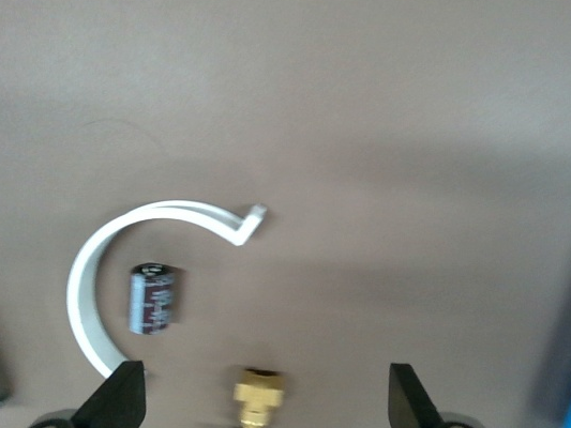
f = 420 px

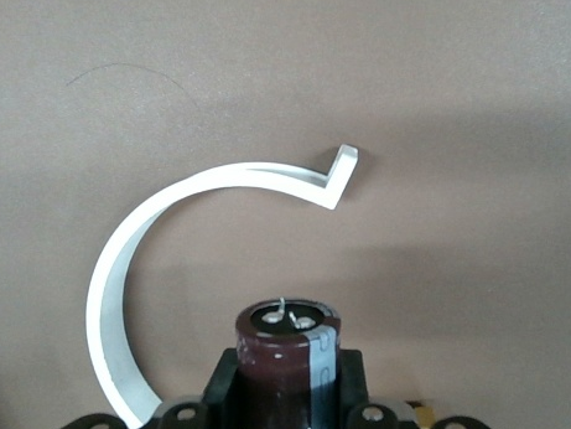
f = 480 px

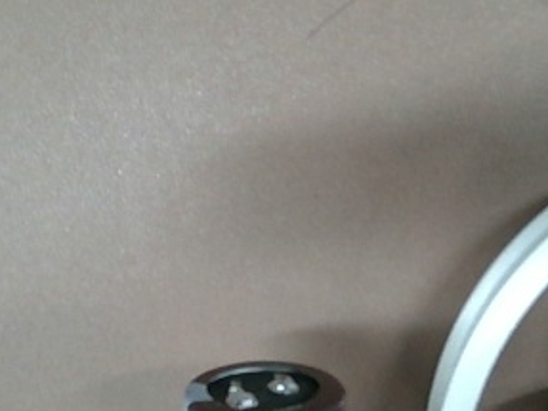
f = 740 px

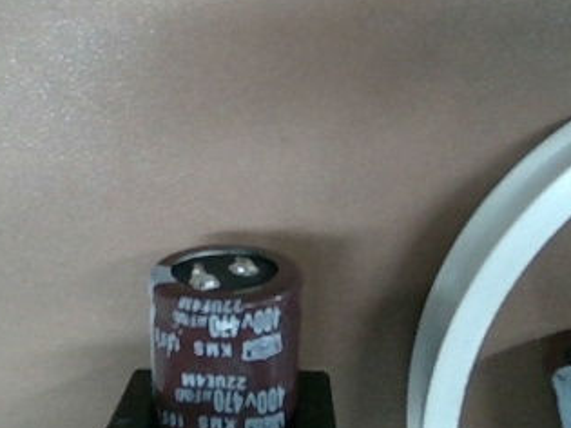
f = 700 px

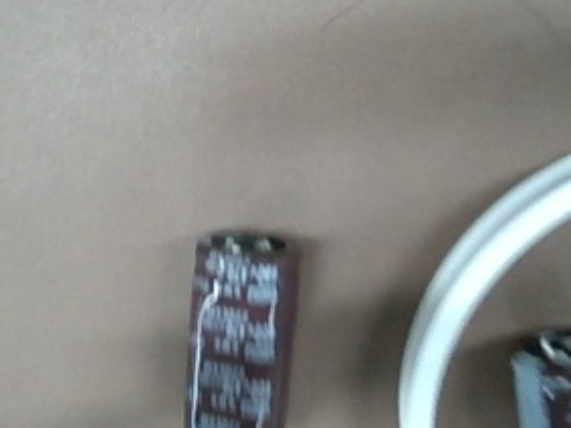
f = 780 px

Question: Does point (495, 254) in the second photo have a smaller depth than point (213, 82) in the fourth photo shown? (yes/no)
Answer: no

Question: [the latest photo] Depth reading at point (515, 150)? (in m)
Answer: 0.222m

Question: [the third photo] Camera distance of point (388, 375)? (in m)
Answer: 0.183m

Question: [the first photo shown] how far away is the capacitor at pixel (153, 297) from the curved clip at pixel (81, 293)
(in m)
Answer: 0.056m

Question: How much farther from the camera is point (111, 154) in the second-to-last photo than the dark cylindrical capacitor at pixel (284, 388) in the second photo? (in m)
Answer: 0.028m

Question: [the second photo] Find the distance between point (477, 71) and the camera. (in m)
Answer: 0.217m

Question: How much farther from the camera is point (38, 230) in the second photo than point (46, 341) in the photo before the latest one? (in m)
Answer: 0.085m

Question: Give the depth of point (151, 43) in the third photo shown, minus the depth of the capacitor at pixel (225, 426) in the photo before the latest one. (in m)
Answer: 0.054m

